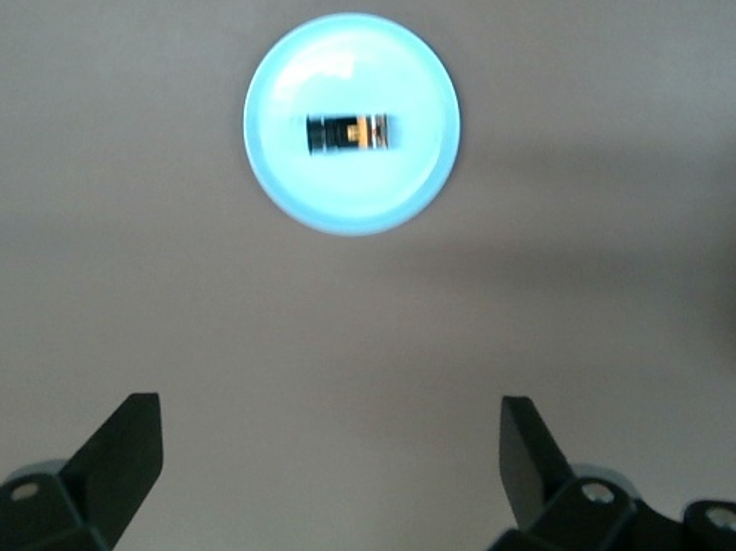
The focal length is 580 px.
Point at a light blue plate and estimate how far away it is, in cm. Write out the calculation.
Pixel: (344, 63)
Edges: (351, 14), (351, 233)
Size in pixels = 233 - 14 = 219 px
Actual size ~ 18.8 cm
Distance from the camera = focal length * actual size / size in pixels = 580 * 18.8 / 219 = 49.8 cm
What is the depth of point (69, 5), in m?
0.50
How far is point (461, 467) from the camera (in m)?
0.57
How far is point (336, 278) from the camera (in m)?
0.54
